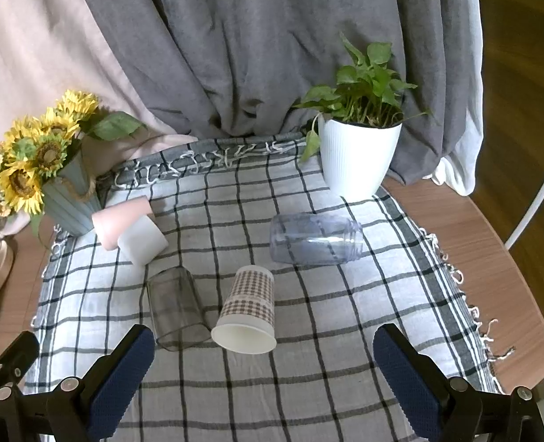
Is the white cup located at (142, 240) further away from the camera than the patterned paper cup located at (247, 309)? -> Yes
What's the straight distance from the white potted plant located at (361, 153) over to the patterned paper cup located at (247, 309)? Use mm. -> Around 286mm
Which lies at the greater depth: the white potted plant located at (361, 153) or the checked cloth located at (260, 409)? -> The white potted plant
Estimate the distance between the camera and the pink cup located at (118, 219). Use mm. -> Around 407mm
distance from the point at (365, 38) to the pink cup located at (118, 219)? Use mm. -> Around 529mm
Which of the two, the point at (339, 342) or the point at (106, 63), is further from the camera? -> The point at (106, 63)
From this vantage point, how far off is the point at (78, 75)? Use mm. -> Around 369mm
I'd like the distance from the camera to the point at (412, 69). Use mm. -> Around 387mm
